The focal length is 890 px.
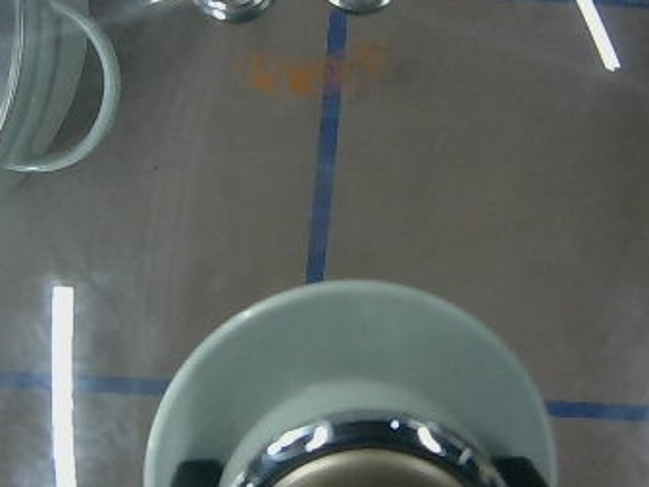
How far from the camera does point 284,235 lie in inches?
17.05

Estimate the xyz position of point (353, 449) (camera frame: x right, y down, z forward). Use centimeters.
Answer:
(0.4, 3.0, 13.2)

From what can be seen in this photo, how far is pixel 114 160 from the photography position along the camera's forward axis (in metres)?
0.429

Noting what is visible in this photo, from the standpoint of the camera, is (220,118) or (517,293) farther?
(517,293)

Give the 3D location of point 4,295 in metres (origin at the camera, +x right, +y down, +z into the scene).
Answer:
(-0.162, 0.026, 0.450)

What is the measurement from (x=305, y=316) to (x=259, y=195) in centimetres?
29.1

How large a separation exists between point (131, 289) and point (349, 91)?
0.149 m

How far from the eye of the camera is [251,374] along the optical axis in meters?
0.150

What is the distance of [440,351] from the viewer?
15.3 centimetres

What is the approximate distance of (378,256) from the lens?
0.479m

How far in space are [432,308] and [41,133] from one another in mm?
293

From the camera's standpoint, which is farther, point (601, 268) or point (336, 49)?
point (601, 268)

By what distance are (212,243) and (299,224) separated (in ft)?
0.197

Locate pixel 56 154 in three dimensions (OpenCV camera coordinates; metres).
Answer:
(-0.128, -0.042, 0.420)

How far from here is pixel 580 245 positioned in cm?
49.2

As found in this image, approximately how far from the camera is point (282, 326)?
0.150 meters

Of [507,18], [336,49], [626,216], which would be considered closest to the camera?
[507,18]

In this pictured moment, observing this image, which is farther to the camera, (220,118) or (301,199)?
(301,199)

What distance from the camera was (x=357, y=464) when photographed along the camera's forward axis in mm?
131

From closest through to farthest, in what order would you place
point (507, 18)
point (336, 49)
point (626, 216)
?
point (507, 18) < point (336, 49) < point (626, 216)

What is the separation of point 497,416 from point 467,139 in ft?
1.056

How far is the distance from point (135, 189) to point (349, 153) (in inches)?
4.52

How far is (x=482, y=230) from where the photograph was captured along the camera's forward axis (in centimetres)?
48.7
